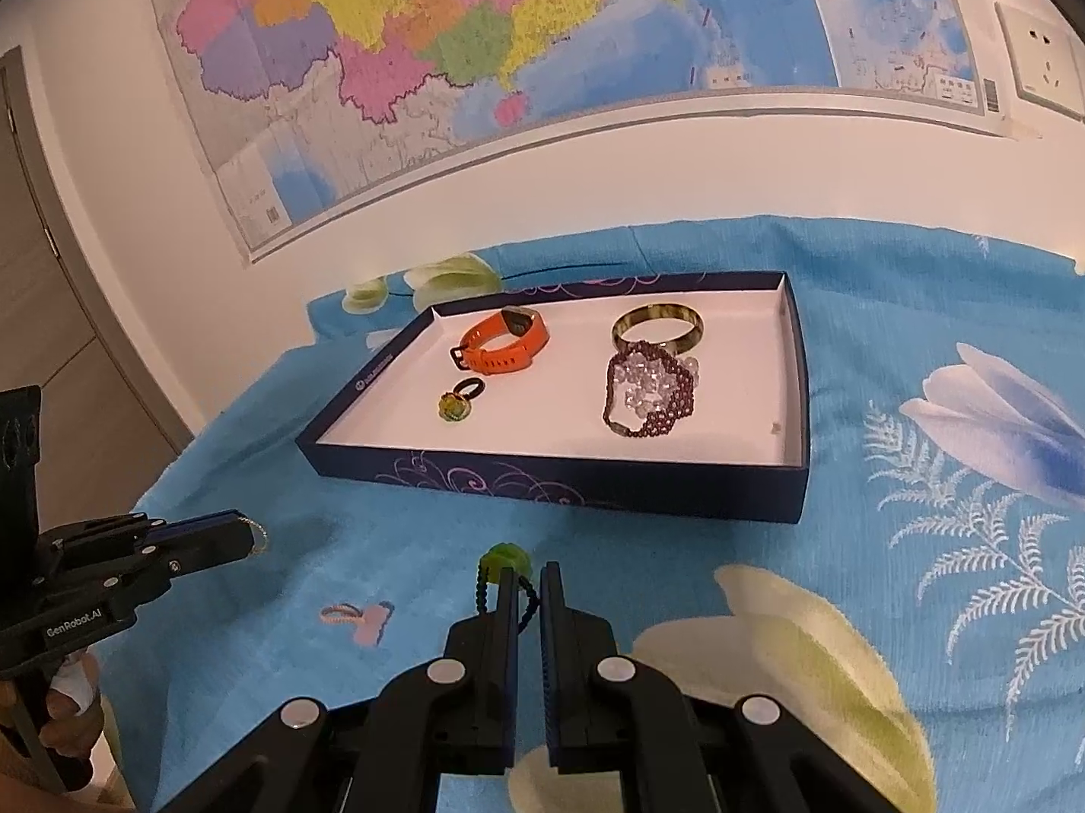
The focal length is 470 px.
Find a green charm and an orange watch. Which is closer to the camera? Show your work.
Green charm: at (507, 552), depth ≈ 13.5 cm
Orange watch: at (520, 322), depth ≈ 34.0 cm
Comparison: 13.5 < 34.0
Closer: green charm
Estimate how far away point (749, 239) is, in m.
0.309
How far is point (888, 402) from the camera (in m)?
0.185
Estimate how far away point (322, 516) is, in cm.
27.0
